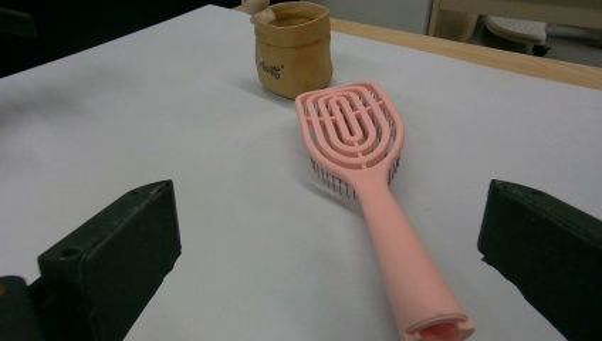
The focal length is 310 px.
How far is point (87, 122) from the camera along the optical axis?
341mm

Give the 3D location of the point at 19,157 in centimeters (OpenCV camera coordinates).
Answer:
(-28.2, -1.3, 30.7)

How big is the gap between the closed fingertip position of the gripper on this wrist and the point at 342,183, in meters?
0.12

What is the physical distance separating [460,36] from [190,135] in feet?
5.85

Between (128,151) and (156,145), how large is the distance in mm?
27

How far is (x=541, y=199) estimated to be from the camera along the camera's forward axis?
76 millimetres

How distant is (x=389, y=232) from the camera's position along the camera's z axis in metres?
0.17

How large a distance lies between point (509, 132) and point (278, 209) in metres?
0.20

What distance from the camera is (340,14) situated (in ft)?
4.85

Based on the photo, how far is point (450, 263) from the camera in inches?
7.08

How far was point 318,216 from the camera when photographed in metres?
0.21

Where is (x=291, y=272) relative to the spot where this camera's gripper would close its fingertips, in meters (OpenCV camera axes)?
(-0.014, 0.055, 0.074)

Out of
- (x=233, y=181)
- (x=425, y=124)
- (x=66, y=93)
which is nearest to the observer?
(x=233, y=181)

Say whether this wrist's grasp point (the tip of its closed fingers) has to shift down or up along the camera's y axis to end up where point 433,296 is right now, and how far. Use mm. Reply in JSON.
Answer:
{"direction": "down", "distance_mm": 49}

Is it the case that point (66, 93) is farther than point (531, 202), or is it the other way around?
point (66, 93)

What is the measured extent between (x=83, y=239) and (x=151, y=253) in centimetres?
1.8

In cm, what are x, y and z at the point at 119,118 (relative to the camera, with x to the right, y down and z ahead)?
(-20.0, -5.7, 34.0)

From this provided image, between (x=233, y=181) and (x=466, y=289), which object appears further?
(x=233, y=181)

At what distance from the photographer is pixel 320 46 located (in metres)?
0.30

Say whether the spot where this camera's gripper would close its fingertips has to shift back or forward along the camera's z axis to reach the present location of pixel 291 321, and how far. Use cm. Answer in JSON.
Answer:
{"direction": "forward", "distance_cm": 5.3}

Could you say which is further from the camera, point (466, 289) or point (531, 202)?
point (466, 289)

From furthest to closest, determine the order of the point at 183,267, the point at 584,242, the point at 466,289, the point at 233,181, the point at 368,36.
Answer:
the point at 368,36
the point at 233,181
the point at 183,267
the point at 466,289
the point at 584,242

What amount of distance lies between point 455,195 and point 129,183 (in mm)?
257

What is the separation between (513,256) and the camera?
0.267ft

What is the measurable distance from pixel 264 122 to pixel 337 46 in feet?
0.61

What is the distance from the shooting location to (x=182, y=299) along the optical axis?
0.18m

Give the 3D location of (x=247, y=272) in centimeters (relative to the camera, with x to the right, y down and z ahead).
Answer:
(-3.2, 6.3, 18.9)
